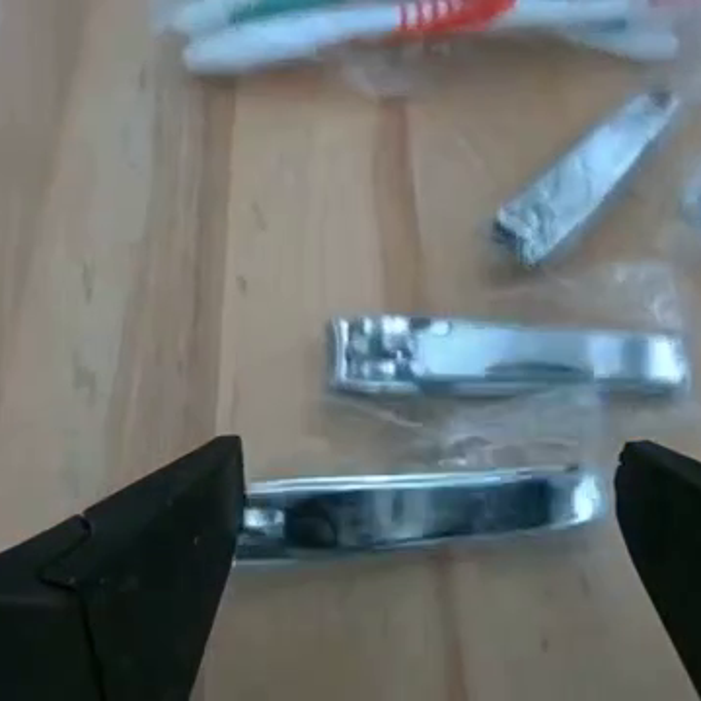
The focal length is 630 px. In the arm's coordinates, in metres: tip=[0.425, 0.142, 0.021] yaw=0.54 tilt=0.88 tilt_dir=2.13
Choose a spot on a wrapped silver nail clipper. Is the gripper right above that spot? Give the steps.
Wrapped silver nail clipper: at (407, 511)
Going straight down, the gripper lands at: (423, 472)
Error right in the picture ≈ -0.002 m
Error up in the picture ≈ -0.007 m
Picture right, in the arm's axes = (cos(yaw), sin(yaw)) = (cos(0.54), sin(0.54)) = (0.858, 0.514)
Picture up, in the arm's axes = (-sin(yaw), cos(yaw)) = (-0.514, 0.858)
Move = error right * picture right + error up * picture up = -0.002 * (0.858, 0.514) + (-0.007) * (-0.514, 0.858) = (0.002, -0.007) m
Target = tip + move = (0.425, 0.142) + (0.002, -0.007) = (0.427, 0.135) m
Length of the move = sqrt(0.002^2 + (-0.007)^2) = 0.007 m
Lined up (within 0.02 m)? 0.007 < 0.02, so yes
